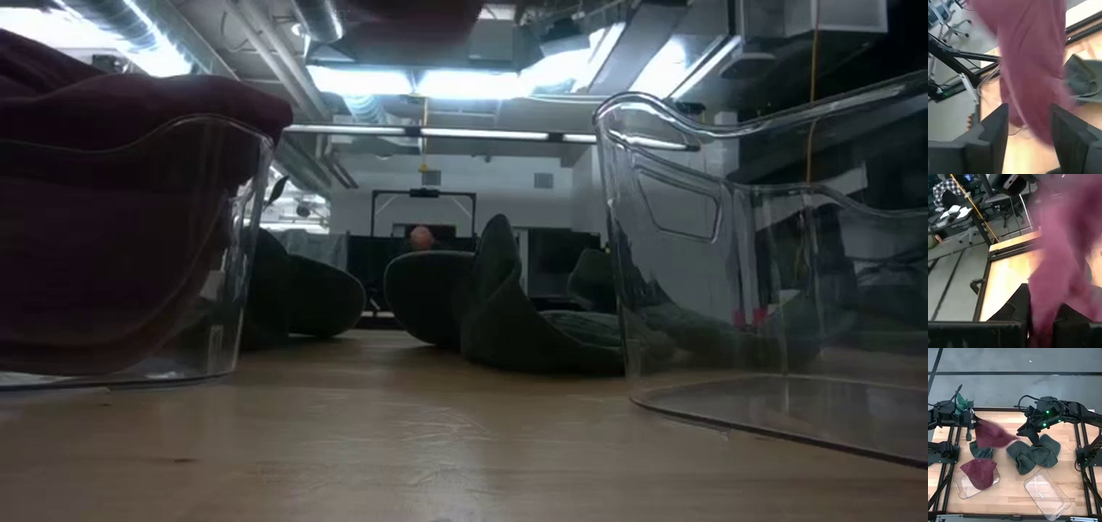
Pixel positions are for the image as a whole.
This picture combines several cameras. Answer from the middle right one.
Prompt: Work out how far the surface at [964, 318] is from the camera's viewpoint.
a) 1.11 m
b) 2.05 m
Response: b) 2.05 m

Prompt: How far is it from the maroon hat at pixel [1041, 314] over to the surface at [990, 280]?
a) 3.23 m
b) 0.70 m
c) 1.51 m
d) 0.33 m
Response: b) 0.70 m

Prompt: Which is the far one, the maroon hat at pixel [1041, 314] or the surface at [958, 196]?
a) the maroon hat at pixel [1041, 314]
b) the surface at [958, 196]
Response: b) the surface at [958, 196]

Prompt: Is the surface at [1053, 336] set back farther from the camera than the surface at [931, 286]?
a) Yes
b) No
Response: b) No

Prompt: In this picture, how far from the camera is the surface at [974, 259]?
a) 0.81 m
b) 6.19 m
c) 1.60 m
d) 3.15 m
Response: d) 3.15 m

